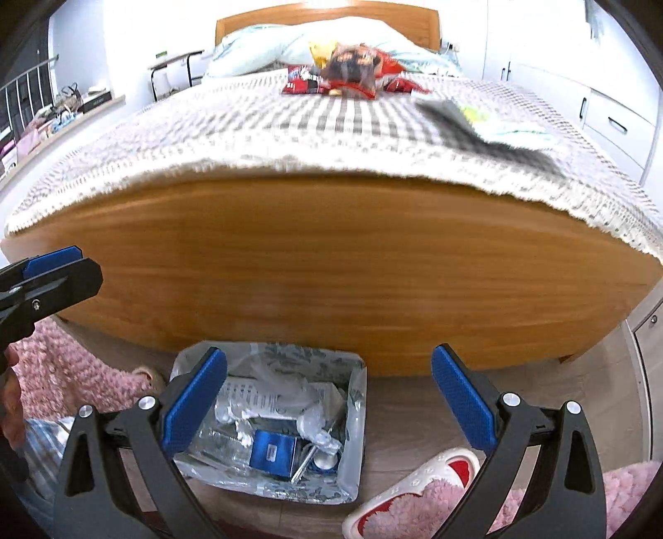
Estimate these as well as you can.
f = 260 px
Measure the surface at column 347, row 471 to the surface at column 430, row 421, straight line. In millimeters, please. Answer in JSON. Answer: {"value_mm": 240}
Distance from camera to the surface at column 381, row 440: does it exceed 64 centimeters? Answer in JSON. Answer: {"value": false}
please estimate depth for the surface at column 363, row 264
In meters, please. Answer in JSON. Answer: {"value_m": 0.201}
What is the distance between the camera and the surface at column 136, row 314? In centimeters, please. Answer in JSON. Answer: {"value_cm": 32.2}
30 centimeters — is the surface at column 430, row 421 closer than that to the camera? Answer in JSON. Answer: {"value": false}
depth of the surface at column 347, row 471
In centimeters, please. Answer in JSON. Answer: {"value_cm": 23.2}
